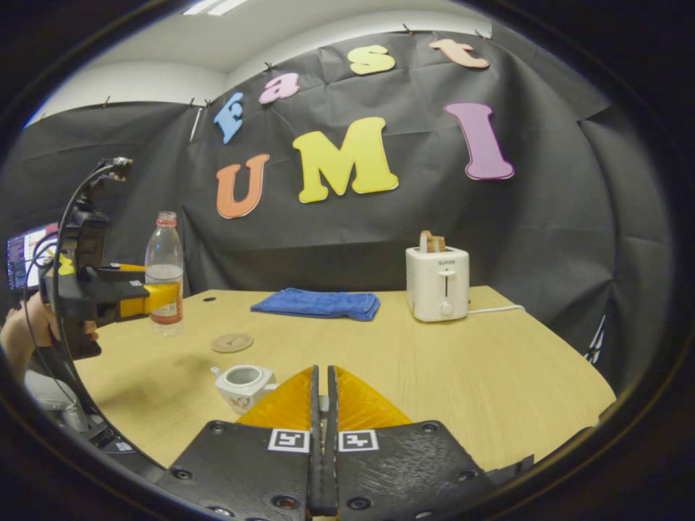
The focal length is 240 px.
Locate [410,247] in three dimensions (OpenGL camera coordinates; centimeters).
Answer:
(18.4, 4.2, -64.8)

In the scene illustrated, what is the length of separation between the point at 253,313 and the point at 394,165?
638 mm

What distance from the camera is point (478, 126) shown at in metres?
0.47

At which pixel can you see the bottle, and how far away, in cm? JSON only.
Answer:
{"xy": [163, 267], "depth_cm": 22.6}

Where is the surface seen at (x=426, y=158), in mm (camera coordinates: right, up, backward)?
(233, 331, -571)

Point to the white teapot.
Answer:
(243, 383)

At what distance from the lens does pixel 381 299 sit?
0.65m

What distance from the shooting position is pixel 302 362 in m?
0.34

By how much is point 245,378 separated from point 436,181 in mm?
654

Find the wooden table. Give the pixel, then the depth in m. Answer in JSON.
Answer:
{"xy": [455, 375], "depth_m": 0.256}

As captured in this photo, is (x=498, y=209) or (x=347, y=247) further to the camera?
(x=347, y=247)

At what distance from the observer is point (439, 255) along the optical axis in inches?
16.91

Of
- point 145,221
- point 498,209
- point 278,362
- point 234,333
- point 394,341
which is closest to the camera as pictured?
point 278,362

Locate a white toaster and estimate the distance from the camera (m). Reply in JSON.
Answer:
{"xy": [436, 282], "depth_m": 0.431}

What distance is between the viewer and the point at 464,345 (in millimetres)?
335

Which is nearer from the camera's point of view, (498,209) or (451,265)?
(451,265)

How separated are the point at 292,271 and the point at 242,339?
16.01 inches

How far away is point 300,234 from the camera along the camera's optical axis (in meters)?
0.77

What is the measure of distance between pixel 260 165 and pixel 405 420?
0.97 m

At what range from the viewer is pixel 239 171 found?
0.84 m

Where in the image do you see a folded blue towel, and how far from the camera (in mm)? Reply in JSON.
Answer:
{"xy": [317, 302], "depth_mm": 615}

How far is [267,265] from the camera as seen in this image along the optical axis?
0.82 metres

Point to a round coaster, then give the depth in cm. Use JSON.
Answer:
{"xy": [231, 342], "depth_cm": 39.8}
